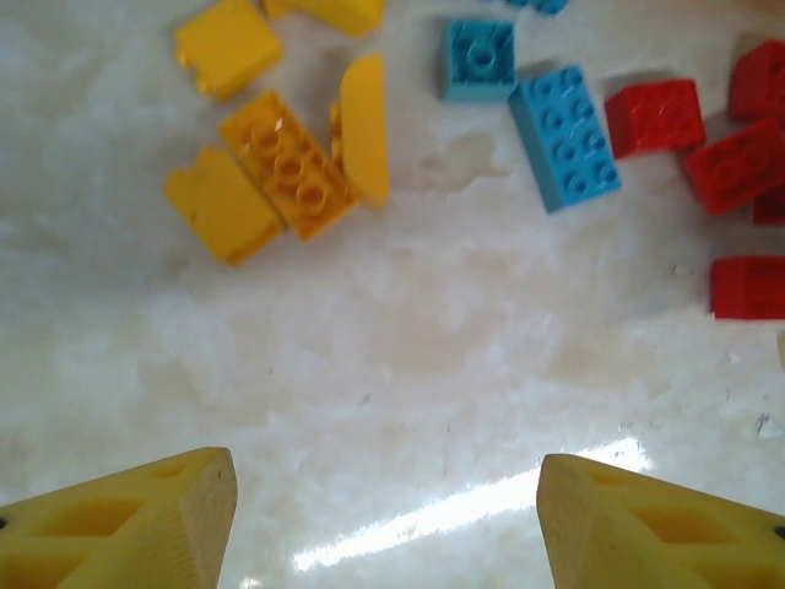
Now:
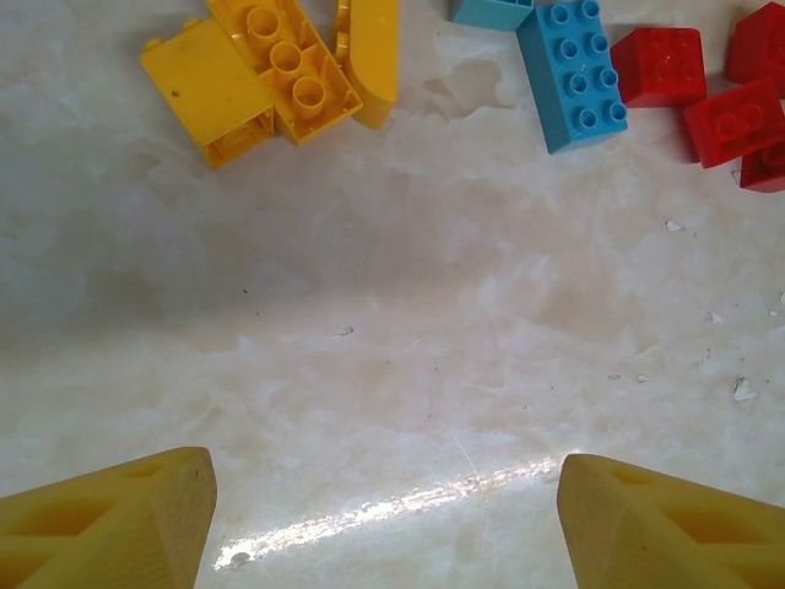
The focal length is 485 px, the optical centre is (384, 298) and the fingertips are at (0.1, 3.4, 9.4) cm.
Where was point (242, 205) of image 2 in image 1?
[262, 295]
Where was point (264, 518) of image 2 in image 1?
[300, 572]
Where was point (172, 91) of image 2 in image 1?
[192, 215]
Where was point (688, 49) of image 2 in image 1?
[682, 100]
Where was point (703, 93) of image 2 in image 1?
[701, 140]
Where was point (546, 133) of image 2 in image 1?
[543, 194]
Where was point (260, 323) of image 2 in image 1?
[286, 398]
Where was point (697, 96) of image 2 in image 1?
[695, 143]
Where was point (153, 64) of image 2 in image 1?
[175, 193]
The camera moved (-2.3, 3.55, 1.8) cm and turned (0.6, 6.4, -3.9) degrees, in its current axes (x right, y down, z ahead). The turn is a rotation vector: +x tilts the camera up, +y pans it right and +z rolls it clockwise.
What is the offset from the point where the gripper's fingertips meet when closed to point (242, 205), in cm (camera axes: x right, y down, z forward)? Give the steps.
In image 1: (262, 295)
Lens distortion: small
With the camera's turn undone = (262, 295) rotated by (-0.6, -6.4, 3.9) degrees = (203, 290)
Parallax in y = 290 - 205 = 85 px
Pixels from centre = 290 - 298 = -8 px
Depth = (focal length · move down - pixels from centre · move ahead) / parallax = (485 · 3.55 - (-8) · 1.8) / 85 = (1721.75 - (-14.4)) / 85 = 1736.15 / 85 = 20.4 cm
Right of the camera = (x - centre x) · depth / focal length = (242 - 384) · 20.4 / 485 = -6.0 cm
Down from the camera = (y - centre y) · depth / focal length = (205 - 298) · 20.4 / 485 = -3.9 cm
Offset = (right, down, depth) - fingertips = (-6.0, -3.9, 20.4) - (0.1, 3.4, 9.4) = (-6.1, -7.3, 11.0) cm
Would closing now pinch that exact spot? no
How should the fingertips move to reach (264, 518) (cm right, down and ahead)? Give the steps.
In image 1: (300, 572)
Lens distortion: small
With the camera's turn undone = (300, 572) rotated by (-0.6, -6.4, 3.9) degrees = (223, 578)
Parallax in y = 578 - 518 = 60 px
Pixels from centre = 578 - 298 = 280 px
Depth = (focal length · move down - pixels from centre · move ahead) / parallax = (485 · 3.55 - 280 · 1.8) / 60 = (1721.75 - 504) / 60 = 1217.75 / 60 = 20.3 cm
Right of the camera = (x - centre x) · depth / focal length = (264 - 384) · 20.3 / 485 = -5.0 cm
Down from the camera = (y - centre y) · depth / focal length = (518 - 298) · 20.3 / 485 = 9.2 cm
Offset = (right, down, depth) - fingertips = (-5.0, 9.2, 20.3) - (0.1, 3.4, 9.4) = (-5.1, 5.8, 10.9) cm
Would closing now pinch that exact spot? no
